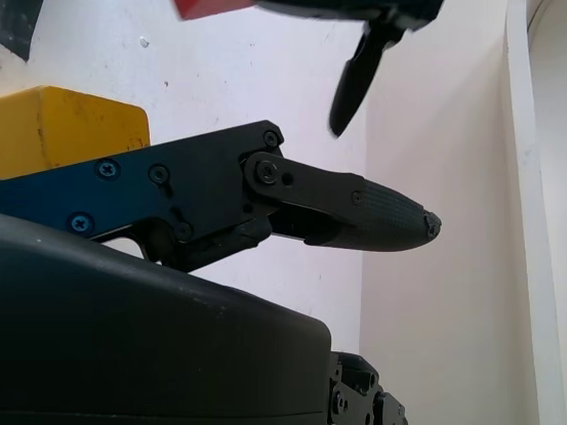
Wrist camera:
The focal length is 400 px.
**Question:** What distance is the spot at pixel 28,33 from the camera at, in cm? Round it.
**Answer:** 18

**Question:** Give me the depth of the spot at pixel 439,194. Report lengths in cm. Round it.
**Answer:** 62

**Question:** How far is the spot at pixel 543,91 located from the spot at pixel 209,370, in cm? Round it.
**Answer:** 76

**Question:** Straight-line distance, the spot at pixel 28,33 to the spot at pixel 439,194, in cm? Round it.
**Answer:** 57

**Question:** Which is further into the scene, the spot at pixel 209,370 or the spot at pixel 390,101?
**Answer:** spot at pixel 390,101

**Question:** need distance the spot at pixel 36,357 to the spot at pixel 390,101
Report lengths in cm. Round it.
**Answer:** 72

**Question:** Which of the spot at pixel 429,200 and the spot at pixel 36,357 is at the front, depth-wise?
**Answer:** spot at pixel 36,357

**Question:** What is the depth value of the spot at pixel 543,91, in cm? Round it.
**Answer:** 64

